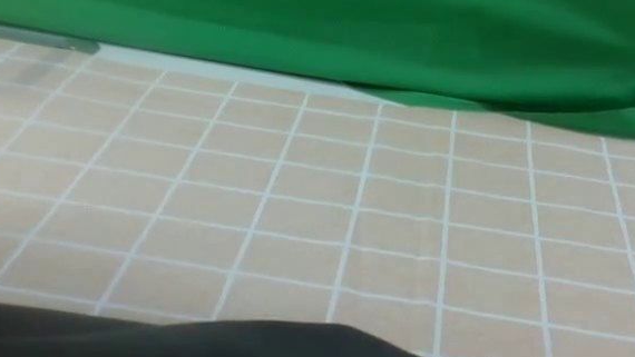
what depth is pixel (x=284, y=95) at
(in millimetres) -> 607 mm.
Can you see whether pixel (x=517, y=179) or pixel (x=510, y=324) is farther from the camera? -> Pixel (x=517, y=179).
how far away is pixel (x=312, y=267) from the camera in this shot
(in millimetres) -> 446 mm.
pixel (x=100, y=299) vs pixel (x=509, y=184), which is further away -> Pixel (x=509, y=184).
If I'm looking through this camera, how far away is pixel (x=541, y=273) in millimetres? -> 453 mm.
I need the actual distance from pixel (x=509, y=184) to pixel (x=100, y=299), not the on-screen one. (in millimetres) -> 222 mm.
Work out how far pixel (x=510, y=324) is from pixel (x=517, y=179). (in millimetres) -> 129 mm.
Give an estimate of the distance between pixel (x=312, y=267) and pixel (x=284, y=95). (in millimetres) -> 185 mm.
